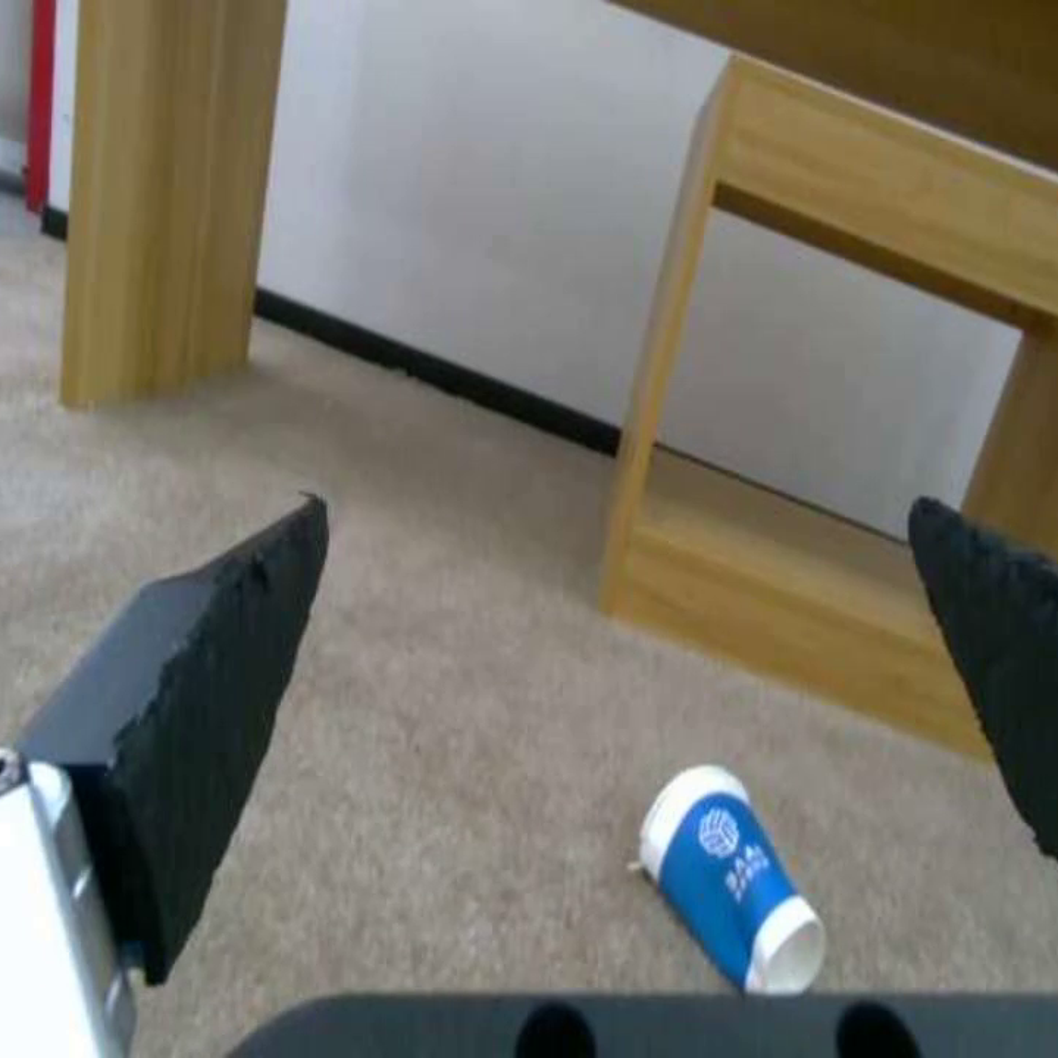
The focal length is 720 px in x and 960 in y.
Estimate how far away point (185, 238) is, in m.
1.007
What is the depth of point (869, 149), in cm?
75.4
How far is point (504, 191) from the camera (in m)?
1.453
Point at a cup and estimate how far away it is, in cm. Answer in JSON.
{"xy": [707, 854], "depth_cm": 50.5}
